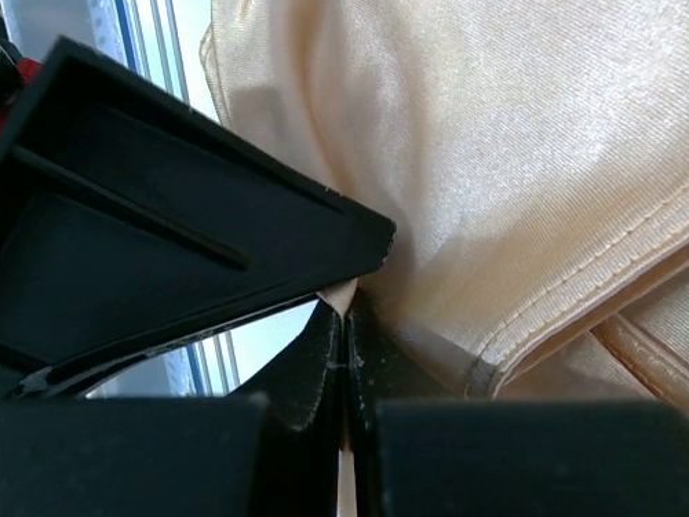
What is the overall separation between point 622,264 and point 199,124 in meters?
0.087

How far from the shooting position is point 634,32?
0.269 ft

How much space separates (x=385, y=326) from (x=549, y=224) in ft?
0.175

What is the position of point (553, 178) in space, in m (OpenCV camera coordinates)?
(0.039, -0.015, 0.099)

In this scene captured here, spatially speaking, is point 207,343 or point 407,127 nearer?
point 407,127

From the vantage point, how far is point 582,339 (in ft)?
0.334

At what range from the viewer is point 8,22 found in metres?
0.603

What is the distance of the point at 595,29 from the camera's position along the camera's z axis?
0.086 metres

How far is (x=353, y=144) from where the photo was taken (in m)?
0.139

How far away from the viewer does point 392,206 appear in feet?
0.446

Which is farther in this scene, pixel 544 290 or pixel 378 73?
pixel 378 73

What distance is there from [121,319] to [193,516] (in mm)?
90

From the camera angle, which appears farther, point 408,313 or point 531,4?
point 408,313

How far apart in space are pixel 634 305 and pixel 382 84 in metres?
0.074

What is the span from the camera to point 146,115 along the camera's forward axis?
11.6cm

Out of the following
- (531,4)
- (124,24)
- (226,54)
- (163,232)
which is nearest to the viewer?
(531,4)

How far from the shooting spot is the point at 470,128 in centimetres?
11.2

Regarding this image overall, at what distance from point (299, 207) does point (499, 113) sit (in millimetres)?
49

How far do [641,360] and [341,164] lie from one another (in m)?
0.084

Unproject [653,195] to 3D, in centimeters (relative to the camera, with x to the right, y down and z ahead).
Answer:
(5.0, -1.0, 8.5)

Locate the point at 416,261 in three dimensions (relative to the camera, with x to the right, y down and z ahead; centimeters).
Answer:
(1.8, 0.1, 13.3)

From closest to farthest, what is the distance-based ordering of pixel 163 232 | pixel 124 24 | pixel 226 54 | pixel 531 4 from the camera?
pixel 531 4
pixel 163 232
pixel 226 54
pixel 124 24

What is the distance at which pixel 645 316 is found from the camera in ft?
0.300
